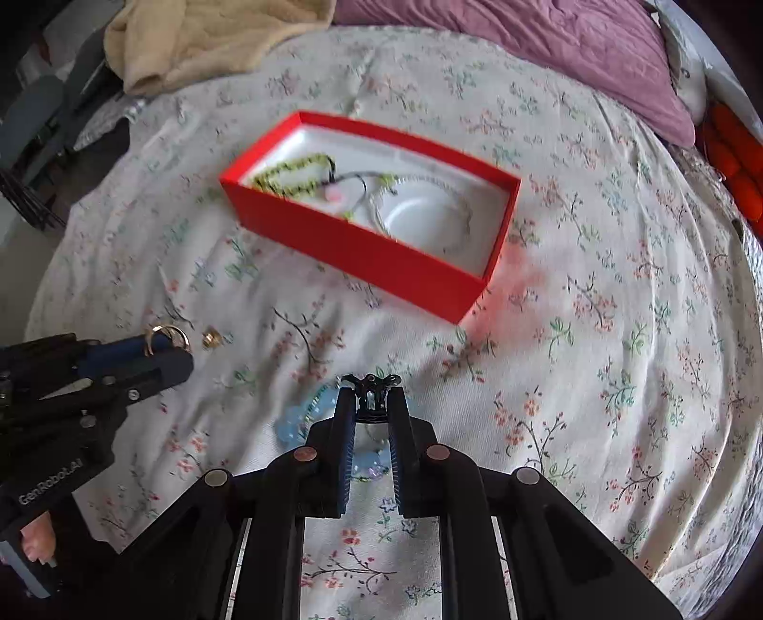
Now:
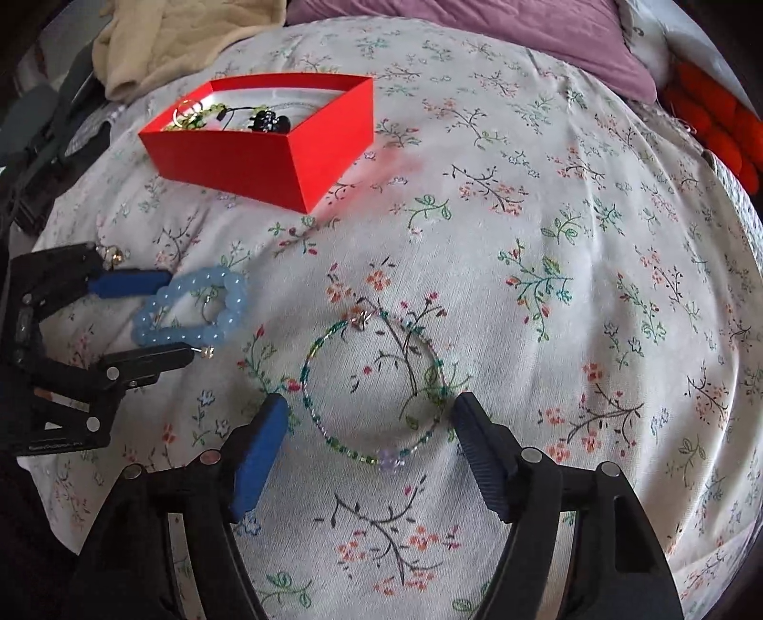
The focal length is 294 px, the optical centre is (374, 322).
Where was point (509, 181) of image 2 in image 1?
[604, 291]
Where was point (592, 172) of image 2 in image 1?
[655, 267]
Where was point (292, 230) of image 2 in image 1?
[450, 347]
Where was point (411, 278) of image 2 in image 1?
[550, 403]
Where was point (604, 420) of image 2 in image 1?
[638, 484]
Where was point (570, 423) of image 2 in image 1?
[621, 487]
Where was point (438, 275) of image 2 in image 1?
[565, 398]
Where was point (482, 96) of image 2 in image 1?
[574, 170]
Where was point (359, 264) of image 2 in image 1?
[518, 393]
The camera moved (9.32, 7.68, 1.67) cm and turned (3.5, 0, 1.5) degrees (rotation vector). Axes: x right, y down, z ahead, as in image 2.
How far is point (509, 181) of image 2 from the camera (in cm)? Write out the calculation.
In image 1: (604, 291)
Lens distortion: too large to triangulate
Depth ≈ 16.6 cm
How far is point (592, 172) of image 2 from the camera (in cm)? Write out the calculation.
In image 1: (655, 267)
Lens distortion: too large to triangulate
Depth ≈ 16.9 cm
